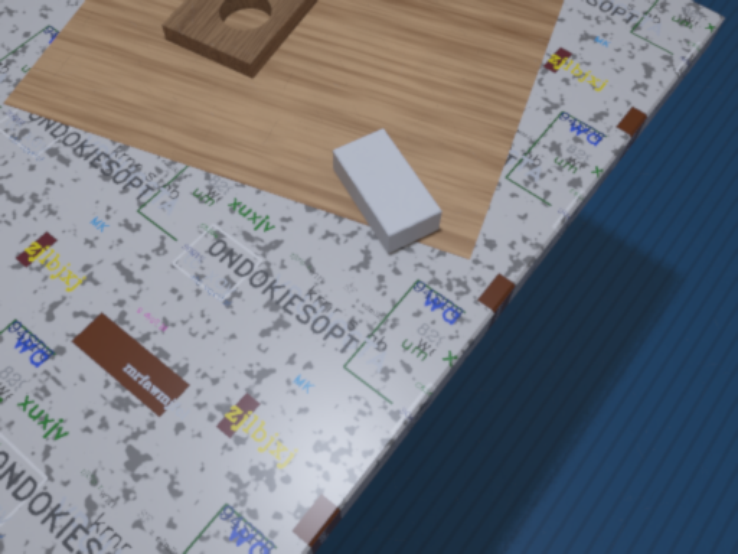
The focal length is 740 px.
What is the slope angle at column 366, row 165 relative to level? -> about 0 deg
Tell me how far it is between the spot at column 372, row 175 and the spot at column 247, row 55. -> about 5.1 inches
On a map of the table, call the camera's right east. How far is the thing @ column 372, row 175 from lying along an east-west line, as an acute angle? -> about 61 deg
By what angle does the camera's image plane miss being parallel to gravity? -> about 62 deg
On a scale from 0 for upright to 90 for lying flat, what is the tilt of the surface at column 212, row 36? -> about 89 deg
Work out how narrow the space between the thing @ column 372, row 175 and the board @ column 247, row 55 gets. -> about 3.7 inches
